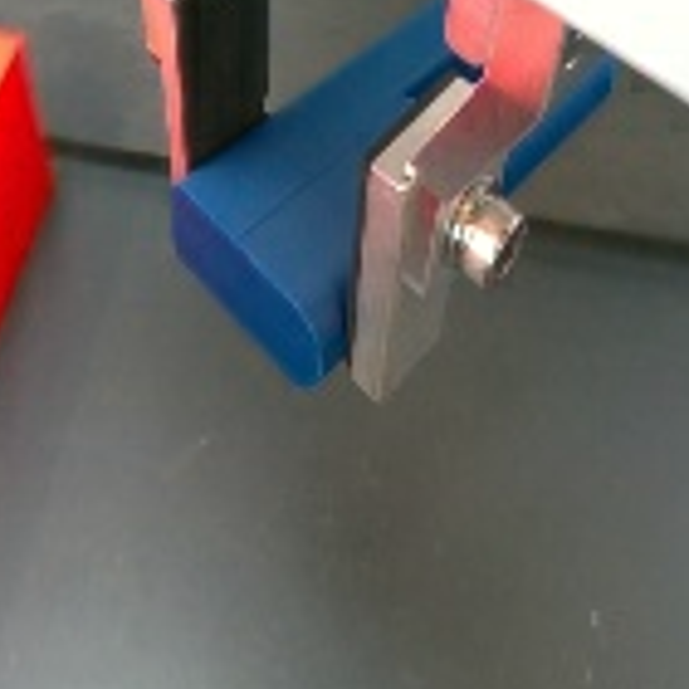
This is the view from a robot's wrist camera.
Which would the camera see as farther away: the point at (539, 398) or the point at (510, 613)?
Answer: The point at (539, 398)
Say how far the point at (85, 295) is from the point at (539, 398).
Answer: 0.157 m
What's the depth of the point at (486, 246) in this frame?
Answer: 0.110 m
